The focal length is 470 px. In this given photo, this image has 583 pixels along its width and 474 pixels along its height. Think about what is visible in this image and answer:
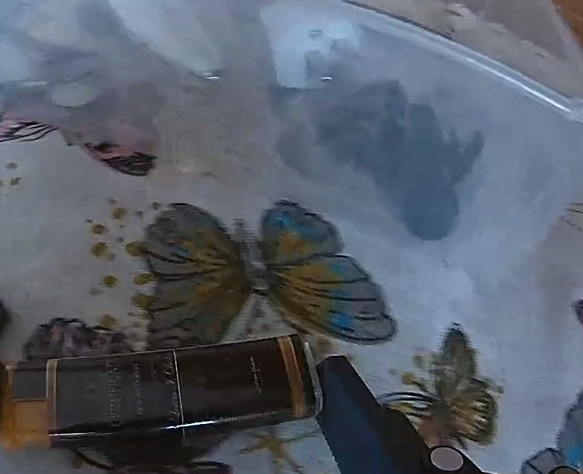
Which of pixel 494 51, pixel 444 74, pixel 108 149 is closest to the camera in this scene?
pixel 444 74

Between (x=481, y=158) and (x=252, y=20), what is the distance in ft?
0.225

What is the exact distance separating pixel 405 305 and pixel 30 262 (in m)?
0.114

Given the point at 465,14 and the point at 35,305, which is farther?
the point at 465,14

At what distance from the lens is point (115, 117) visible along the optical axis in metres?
0.148

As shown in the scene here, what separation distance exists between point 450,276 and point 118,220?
11.0cm

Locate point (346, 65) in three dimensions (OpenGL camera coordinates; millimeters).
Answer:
(15, 41, -109)

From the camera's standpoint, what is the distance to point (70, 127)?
157mm

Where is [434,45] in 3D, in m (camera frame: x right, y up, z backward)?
(0.035, 0.042, -0.097)

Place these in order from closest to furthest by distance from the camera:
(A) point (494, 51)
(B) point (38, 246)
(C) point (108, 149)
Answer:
1. (B) point (38, 246)
2. (C) point (108, 149)
3. (A) point (494, 51)

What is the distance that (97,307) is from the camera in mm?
120

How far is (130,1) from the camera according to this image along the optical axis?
0.349 ft

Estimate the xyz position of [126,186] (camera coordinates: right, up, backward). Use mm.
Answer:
(-53, 17, -146)

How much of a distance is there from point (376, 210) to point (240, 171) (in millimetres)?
47

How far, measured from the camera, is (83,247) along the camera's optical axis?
0.426 ft

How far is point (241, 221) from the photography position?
146mm

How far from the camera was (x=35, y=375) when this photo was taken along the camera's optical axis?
0.315 feet

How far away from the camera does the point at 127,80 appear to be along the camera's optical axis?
0.132 meters

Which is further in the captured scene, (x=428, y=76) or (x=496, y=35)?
(x=496, y=35)

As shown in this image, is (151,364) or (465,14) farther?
(465,14)

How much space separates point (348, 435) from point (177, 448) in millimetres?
42

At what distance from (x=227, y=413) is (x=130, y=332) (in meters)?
0.036

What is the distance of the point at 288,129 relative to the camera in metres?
0.134
